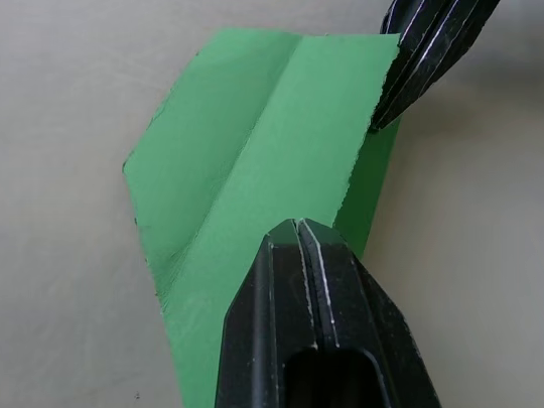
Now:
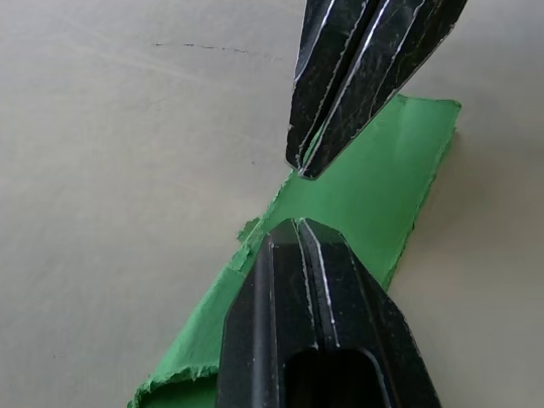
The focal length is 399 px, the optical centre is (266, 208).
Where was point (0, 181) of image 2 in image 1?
[68, 206]
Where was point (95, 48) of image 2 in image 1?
[128, 85]
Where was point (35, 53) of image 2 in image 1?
[79, 93]
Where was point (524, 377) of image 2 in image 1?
[485, 336]
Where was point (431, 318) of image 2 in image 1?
[415, 297]
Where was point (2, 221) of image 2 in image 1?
[75, 238]
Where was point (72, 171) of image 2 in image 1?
[124, 194]
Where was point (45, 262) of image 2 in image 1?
[114, 269]
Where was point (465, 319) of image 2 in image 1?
[441, 296]
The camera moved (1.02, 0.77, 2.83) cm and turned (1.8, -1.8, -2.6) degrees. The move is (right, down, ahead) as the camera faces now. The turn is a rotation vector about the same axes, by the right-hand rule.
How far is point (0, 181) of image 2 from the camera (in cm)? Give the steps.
Same point in image 1: (68, 206)
Lens distortion: small
Without the rotation = (68, 206) rotated by (-1.8, 1.8, 2.6) degrees = (83, 210)
Shift in x = 83 - 0 = 83 px
Pixels from centre = 83 - 266 = -183 px
Depth = (focal length * move right - pixels from centre * move ahead) / shift = (399 * 1.02 - (-183) * 2.83) / 83 = (406.98 - (-517.89)) / 83 = 924.87 / 83 = 11.1 cm
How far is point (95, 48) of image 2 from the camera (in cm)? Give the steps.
Same point in image 1: (128, 85)
Lens distortion: small
Without the rotation = (128, 85) rotated by (-1.8, 1.8, 2.6) degrees = (148, 94)
Shift in x = 148 - 95 = 53 px
Pixels from centre = 148 - 266 = -118 px
Depth = (focal length * move right - pixels from centre * move ahead) / shift = (399 * 1.02 - (-118) * 2.83) / 53 = (406.98 - (-333.94)) / 53 = 740.92 / 53 = 14.0 cm
